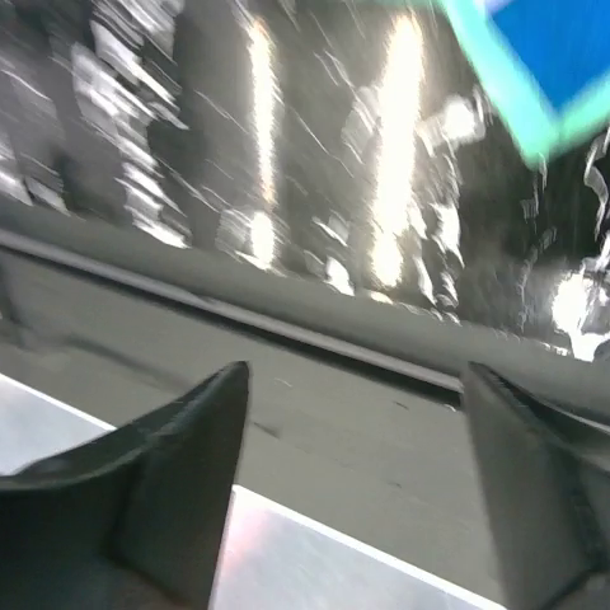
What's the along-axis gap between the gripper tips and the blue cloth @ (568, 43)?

1.9 inches

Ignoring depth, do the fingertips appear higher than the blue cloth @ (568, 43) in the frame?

no

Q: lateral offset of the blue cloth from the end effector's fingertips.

right 2.1 inches

